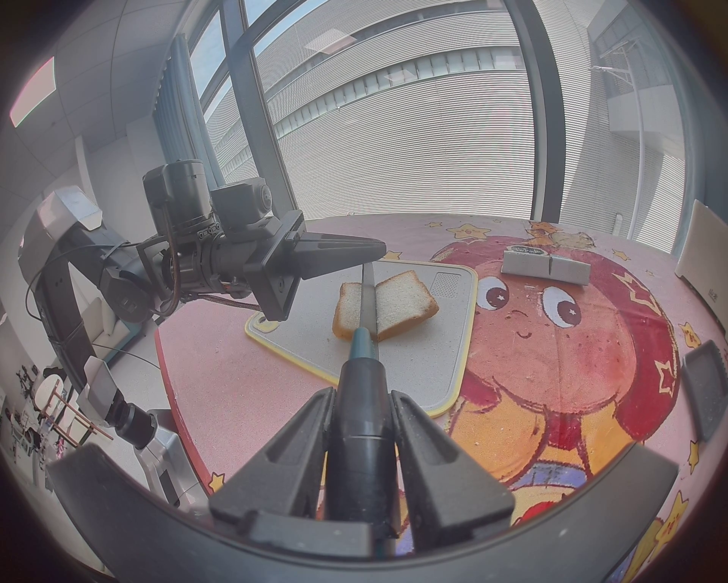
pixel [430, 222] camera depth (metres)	0.416
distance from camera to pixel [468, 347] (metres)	0.151
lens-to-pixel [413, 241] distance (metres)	0.348
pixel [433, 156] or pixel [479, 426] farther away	pixel [433, 156]
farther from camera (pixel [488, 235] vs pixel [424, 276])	pixel [488, 235]
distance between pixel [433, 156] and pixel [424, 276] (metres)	0.756
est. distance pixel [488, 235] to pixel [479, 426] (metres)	0.326
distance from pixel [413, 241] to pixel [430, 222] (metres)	0.109
